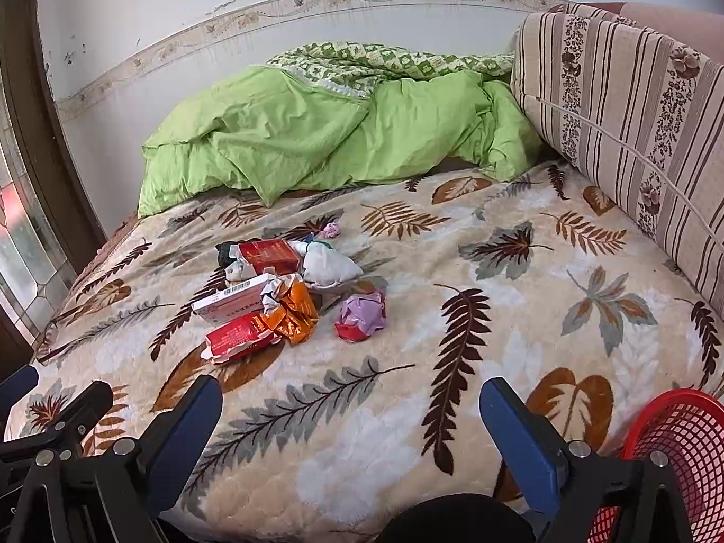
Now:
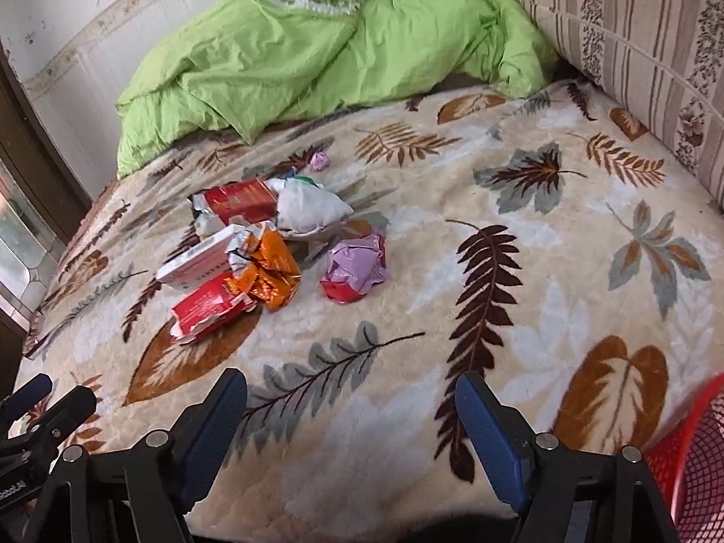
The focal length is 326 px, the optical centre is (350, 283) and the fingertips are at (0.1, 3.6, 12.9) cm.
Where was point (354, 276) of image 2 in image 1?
[363, 321]
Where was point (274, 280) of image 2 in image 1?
[298, 320]
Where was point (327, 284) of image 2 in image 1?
[340, 327]
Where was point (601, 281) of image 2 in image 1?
[555, 329]
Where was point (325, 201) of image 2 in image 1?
[342, 263]
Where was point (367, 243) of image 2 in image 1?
[372, 297]
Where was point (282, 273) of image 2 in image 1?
[305, 316]
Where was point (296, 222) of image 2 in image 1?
[320, 276]
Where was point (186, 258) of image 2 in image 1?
[222, 295]
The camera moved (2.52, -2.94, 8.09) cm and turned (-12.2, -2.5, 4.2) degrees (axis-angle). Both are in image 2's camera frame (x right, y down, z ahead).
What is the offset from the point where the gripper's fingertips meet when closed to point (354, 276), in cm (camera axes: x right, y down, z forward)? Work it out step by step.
In image 1: (363, 321)
Lens distortion: small
Without the rotation = (363, 321) rotated by (12.2, 2.5, -4.2) degrees = (377, 250)
Parallax in y = 250 - 276 = -26 px
Pixels from centre = 250 - 283 = -33 px
Depth = (focal length · move down - pixels from centre · move ahead) / parallax = (326 · (-2.94) - (-33) · 8.09) / (-26) = (-958.44 - (-266.97)) / (-26) = -691.47 / (-26) = 26.6 cm
Right of the camera = (x - centre x) · depth / focal length = (354 - 350) · 26.6 / 326 = 0.3 cm
Down from the camera = (y - centre y) · depth / focal length = (276 - 283) · 26.6 / 326 = -0.6 cm
Offset = (right, down, depth) - fingertips = (0.3, -0.6, 26.6) - (0.1, 3.6, 12.9) = (0.2, -4.2, 13.7) cm
Would the fingertips close on that exact spot? no
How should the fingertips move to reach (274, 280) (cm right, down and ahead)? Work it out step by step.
In image 1: (298, 320)
Lens distortion: small
Without the rotation = (298, 320) rotated by (12.2, 2.5, -4.2) degrees = (313, 254)
Parallax in x = 313 - 274 = 39 px
Pixels from centre = 313 - 350 = -37 px
Depth = (focal length · move right - pixels from centre · move ahead) / parallax = (326 · 2.52 - (-37) · 8.09) / 39 = (821.52 - (-299.33)) / 39 = 1120.85 / 39 = 28.7 cm
Right of the camera = (x - centre x) · depth / focal length = (274 - 350) · 28.7 / 326 = -6.7 cm
Down from the camera = (y - centre y) · depth / focal length = (280 - 283) · 28.7 / 326 = -0.3 cm
Offset = (right, down, depth) - fingertips = (-6.7, -0.3, 28.7) - (0.1, 3.6, 12.9) = (-6.8, -3.9, 15.8) cm
Would the fingertips close on that exact spot? no
